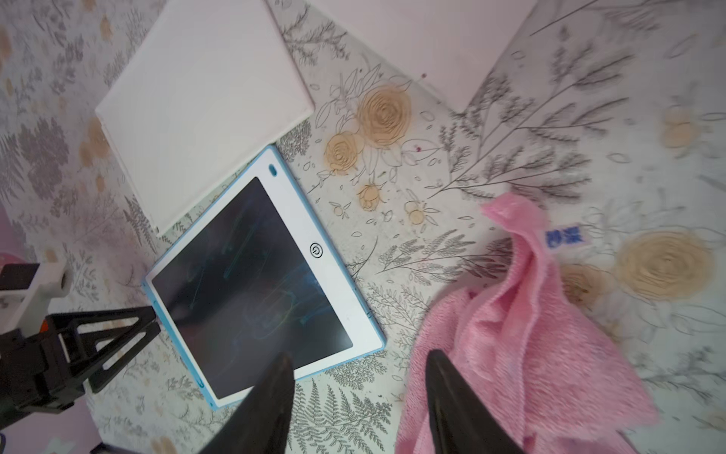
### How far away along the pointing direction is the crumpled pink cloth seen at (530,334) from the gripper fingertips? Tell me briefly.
About 4.6 cm along the axis.

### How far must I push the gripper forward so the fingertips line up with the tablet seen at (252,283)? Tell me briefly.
12.9 cm forward.

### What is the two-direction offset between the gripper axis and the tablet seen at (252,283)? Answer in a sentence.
You'd move 10.3 cm left and 6.6 cm down.

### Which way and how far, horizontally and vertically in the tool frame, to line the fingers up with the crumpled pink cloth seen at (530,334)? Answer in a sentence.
Move 10.1 cm right and 3.3 cm down.

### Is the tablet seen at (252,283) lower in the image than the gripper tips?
Nope.

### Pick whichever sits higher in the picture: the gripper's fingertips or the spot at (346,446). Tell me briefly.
The gripper's fingertips are higher in the picture.

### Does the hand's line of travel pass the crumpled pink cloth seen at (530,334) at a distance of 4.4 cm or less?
Nope

